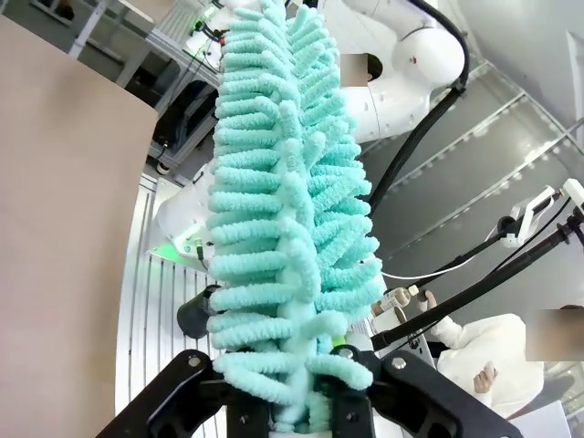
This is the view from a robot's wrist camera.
Input: How much distance separates the camera from the surface at (568,173)? Give it in m.
Output: ~1.93 m
Input: What's the distance from my viewpoint to the surface at (399,192)? Give it in m.
Output: ~2.85 m
Input: At what distance from the camera does the surface at (541,81) appear? Give it in m.
Output: ~2.00 m
Input: farther from camera: the surface at (473,193) than the surface at (174,329)? (yes/no)
Output: Yes
